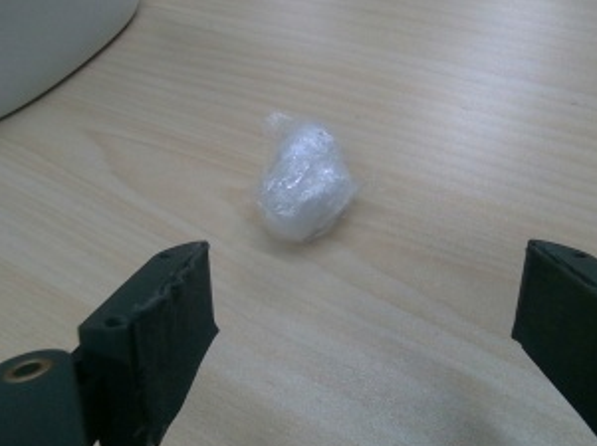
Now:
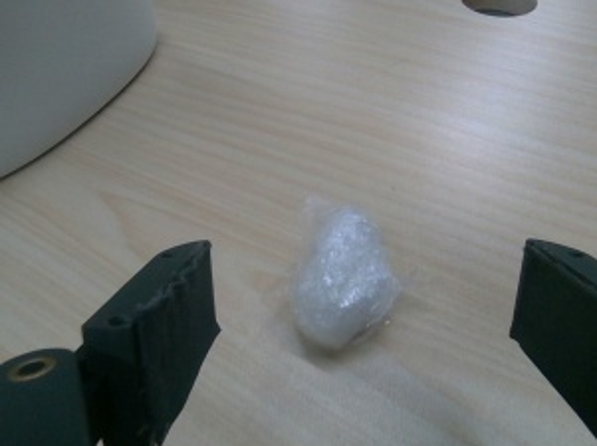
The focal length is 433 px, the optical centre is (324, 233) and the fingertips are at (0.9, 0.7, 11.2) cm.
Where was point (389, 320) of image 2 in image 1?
[345, 216]
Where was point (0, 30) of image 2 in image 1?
out of view
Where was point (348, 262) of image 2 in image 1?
[308, 165]
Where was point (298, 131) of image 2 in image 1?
[271, 74]
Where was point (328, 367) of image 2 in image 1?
[292, 260]
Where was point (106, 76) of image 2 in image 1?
[90, 29]
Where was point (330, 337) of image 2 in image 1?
[291, 229]
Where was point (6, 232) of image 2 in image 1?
[0, 166]
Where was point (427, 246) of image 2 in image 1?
[386, 162]
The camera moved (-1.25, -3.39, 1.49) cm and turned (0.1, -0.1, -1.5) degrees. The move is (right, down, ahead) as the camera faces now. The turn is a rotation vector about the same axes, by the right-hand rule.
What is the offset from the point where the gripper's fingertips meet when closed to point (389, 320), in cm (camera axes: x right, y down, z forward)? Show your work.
Match in image 1: (345, 216)
Lens distortion: small
Corrected for the turn = (345, 216) rotated by (-0.1, 0.1, 1.5) degrees = (346, 217)
Disparity in y = 217 - 320 = -103 px
Pixels from centre = 217 - 233 = -16 px
Depth = (focal length · move down - pixels from centre · move ahead) / disparity = (433 · (-3.39) - (-16) · 1.49) / (-103) = (-1467.87 - (-23.84)) / (-103) = -1444.03 / (-103) = 14.0 cm
Right of the camera = (x - centre x) · depth / focal length = (389 - 324) · 14.0 / 433 = 2.1 cm
Down from the camera = (y - centre y) · depth / focal length = (320 - 233) · 14.0 / 433 = 2.8 cm
Offset = (right, down, depth) - fingertips = (2.1, 2.8, 14.0) - (0.9, 0.7, 11.2) = (1.2, 2.1, 2.8) cm
Is that point where the fingertips would close? no
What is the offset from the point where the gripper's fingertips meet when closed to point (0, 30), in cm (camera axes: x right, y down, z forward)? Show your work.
Match in image 1: out of view, so can't triangulate
Estimated depth ≈ 16.8 cm
Right of the camera ≈ -12.7 cm
Down from the camera ≈ -8.0 cm
Offset = (right, down, depth) - fingertips = (-12.7, -8.0, 16.8) - (0.9, 0.7, 11.2) = (-13.6, -8.7, 5.6) cm
Is that point where the fingertips would close? no
